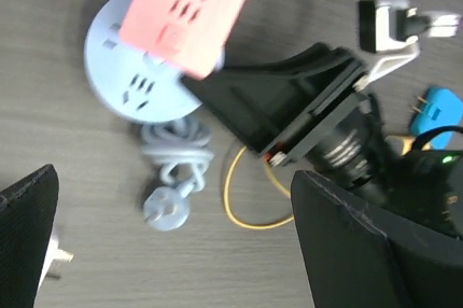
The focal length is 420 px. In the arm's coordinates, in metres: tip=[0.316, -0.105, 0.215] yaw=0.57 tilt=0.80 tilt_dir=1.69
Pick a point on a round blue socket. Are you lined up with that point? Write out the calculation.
Round blue socket: pixel (125, 71)
Spot straight below the gripper: (76, 104)
Error right in the picture: about 0.029 m
Error up in the picture: about 0.027 m
Picture right, in the arm's axes = (cos(yaw), sin(yaw)) = (cos(0.57), sin(0.57)) = (0.842, 0.540)
Picture up, in the arm's axes = (-sin(yaw), cos(yaw)) = (-0.540, 0.842)
Move = error right * picture right + error up * picture up = 0.029 * (0.842, 0.540) + 0.027 * (-0.540, 0.842) = (0.010, 0.038) m
Goal = tip + move = (0.316, -0.105) + (0.010, 0.038) = (0.326, -0.067) m
Distance to move = sqrt(0.010^2 + 0.038^2) = 0.039 m
Lined up (within 0.02 m)? 0.039 >= 0.02, so no
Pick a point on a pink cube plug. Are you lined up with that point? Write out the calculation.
Pink cube plug: pixel (182, 24)
Spot straight below the gripper: (76, 104)
Error right in the picture: about 0.043 m
Error up in the picture: about 0.057 m
Picture right, in the arm's axes = (cos(yaw), sin(yaw)) = (cos(0.57), sin(0.57)) = (0.842, 0.540)
Picture up, in the arm's axes = (-sin(yaw), cos(yaw)) = (-0.540, 0.842)
Move = error right * picture right + error up * picture up = 0.043 * (0.842, 0.540) + 0.057 * (-0.540, 0.842) = (0.005, 0.071) m
Goal = tip + move = (0.316, -0.105) + (0.005, 0.071) = (0.321, -0.034) m
Distance to move = sqrt(0.005^2 + 0.071^2) = 0.071 m
Lined up (within 0.02 m)? 0.071 >= 0.02, so no
